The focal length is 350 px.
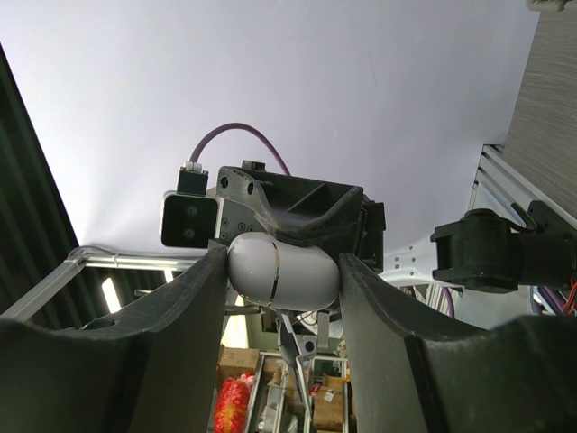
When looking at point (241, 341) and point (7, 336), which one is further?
point (241, 341)

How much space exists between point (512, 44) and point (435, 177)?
25.3 cm

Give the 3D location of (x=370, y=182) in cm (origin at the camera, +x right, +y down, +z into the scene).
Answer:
(16.6, -6.8, 72.2)

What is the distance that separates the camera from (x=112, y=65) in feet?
2.154

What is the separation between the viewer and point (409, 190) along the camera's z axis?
2.367ft

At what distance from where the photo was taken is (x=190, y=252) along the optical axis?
846 millimetres

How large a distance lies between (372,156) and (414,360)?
66.9 cm

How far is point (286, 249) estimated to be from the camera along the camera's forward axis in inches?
5.46

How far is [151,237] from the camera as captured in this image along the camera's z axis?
33.52 inches

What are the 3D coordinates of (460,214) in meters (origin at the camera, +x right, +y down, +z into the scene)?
(0.356, -0.004, 0.734)

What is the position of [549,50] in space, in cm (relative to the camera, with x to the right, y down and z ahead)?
(34.4, -22.0, 46.3)

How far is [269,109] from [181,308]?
2.065 ft

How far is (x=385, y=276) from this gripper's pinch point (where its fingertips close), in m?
0.370

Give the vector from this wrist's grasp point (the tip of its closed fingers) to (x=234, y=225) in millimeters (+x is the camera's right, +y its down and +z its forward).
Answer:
(-36, -12, 103)

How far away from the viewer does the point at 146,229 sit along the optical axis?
84.0cm

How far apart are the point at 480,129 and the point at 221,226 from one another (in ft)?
1.905

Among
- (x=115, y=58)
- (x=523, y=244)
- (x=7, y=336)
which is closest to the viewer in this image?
(x=7, y=336)

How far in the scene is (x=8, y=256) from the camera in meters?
2.048

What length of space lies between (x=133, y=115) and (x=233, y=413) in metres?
3.400

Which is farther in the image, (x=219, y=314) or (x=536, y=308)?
(x=536, y=308)

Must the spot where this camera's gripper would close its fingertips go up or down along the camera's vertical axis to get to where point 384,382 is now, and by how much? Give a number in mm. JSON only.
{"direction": "down", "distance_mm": 18}

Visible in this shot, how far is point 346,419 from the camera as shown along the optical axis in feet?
11.088

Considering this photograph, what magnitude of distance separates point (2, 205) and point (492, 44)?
8.037 ft

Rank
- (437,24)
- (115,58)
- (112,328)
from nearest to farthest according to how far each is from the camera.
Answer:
(112,328), (437,24), (115,58)

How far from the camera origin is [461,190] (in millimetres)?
708

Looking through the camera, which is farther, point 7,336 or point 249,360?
point 249,360

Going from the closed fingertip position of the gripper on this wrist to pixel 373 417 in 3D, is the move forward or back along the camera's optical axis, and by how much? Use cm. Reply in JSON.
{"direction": "back", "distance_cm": 6.3}
